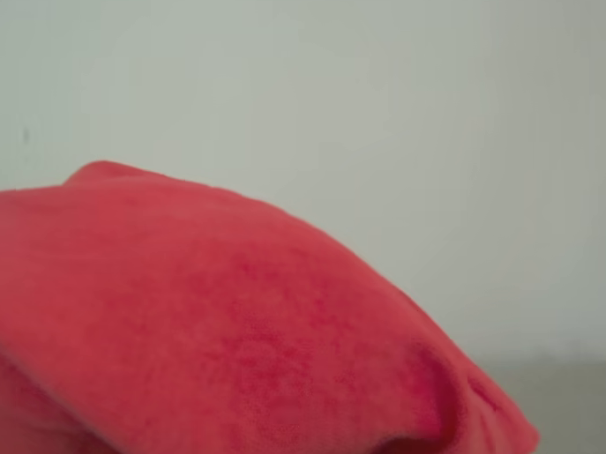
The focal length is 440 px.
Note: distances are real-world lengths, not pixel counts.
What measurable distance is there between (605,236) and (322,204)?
0.556 metres

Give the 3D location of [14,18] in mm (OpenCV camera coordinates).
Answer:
(-274, -200, 401)

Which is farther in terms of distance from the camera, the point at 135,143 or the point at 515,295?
the point at 515,295

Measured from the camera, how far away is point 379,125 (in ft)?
1.924

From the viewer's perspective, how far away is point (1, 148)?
16.46 inches

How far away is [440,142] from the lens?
0.628 meters

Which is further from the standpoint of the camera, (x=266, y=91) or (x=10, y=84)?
(x=266, y=91)

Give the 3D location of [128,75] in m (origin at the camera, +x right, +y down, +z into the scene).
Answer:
(-0.184, -0.159, 0.454)

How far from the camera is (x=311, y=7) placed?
1.690 ft

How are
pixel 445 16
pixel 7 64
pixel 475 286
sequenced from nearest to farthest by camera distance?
pixel 7 64
pixel 445 16
pixel 475 286

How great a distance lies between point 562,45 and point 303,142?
387mm

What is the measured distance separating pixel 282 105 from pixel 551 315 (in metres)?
0.638

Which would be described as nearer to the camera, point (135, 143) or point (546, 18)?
point (135, 143)

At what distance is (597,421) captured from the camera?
19.71 inches

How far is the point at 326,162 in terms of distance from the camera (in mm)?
571

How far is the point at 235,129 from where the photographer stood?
0.514m

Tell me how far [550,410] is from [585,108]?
17.62 inches

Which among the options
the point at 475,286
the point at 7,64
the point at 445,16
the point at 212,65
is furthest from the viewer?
the point at 475,286

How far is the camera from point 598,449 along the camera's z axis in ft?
1.463

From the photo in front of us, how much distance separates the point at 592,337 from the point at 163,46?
938 mm

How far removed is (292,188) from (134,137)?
0.656 feet

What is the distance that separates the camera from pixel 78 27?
0.426 metres

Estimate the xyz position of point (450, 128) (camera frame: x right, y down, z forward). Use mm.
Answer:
(191, -128, 628)
